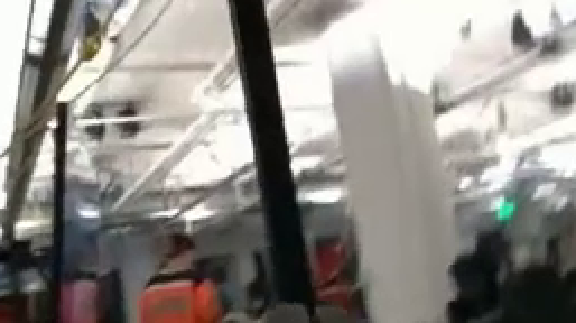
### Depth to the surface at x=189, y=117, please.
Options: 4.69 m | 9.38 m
4.69 m

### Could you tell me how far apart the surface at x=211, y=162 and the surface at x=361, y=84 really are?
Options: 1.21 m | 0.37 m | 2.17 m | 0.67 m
1.21 m

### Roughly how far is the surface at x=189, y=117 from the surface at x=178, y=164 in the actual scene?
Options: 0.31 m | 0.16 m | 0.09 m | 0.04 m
0.31 m

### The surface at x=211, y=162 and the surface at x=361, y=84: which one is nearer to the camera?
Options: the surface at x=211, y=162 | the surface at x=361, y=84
the surface at x=361, y=84

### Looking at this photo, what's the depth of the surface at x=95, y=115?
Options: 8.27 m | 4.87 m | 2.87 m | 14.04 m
4.87 m

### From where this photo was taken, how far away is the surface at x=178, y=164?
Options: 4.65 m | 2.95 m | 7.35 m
4.65 m

